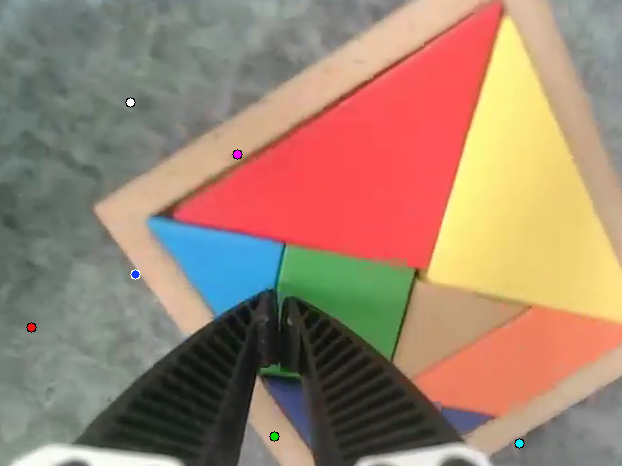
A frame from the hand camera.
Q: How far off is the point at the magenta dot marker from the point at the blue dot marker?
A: About 4.2 cm
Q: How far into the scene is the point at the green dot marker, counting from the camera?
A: About 13.4 cm
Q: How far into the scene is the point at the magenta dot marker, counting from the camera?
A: About 11.8 cm
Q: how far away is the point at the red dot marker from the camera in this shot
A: About 12.5 cm
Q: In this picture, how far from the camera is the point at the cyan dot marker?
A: About 15.3 cm
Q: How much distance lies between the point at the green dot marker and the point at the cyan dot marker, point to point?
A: About 7.8 cm
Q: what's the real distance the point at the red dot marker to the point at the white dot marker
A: About 6.4 cm
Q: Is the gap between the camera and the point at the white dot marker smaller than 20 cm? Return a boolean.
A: True
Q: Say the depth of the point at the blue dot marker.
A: About 12.6 cm
